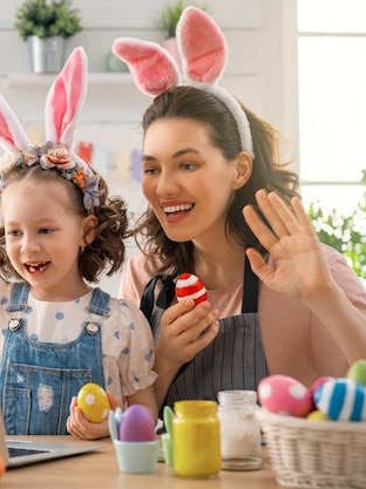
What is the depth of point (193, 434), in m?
1.280
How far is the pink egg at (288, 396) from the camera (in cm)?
119.3
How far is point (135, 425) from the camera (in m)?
1.339
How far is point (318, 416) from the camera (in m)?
1.165
